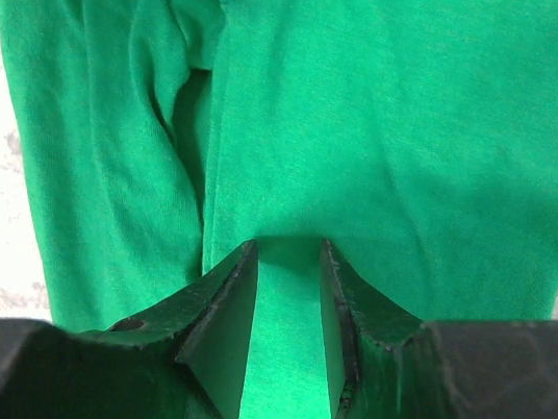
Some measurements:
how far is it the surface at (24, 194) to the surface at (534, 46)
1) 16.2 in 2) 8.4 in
2
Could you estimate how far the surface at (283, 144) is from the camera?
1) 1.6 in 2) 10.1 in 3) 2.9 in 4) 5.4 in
4
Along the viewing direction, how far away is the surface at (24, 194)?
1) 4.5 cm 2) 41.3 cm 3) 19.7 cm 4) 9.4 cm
3
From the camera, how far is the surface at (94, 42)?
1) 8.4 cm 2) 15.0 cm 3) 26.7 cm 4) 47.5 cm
2
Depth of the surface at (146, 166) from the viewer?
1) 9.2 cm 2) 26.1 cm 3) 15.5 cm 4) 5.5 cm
3
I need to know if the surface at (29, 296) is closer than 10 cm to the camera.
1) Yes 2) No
2
